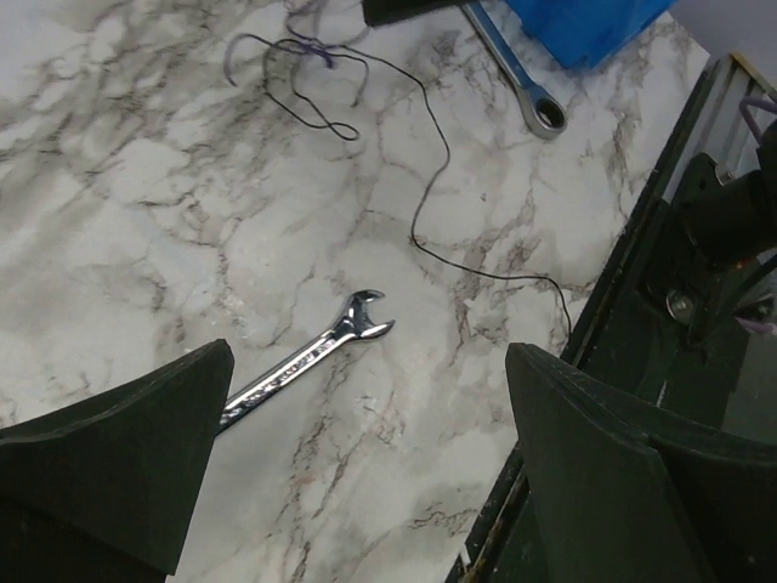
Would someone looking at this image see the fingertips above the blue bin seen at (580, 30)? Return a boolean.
False.
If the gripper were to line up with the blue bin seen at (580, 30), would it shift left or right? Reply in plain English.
Measured against the claw, the blue bin seen at (580, 30) lies right.
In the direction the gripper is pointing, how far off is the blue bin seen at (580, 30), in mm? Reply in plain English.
For the fingertips to be even with the blue bin seen at (580, 30), the arm must advance 345 mm.
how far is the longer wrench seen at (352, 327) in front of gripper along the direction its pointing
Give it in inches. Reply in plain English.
In the pointing direction, the distance still to close between the jaws and the longer wrench seen at (352, 327) is 3.0 in.
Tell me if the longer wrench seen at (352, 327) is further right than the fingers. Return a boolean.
False
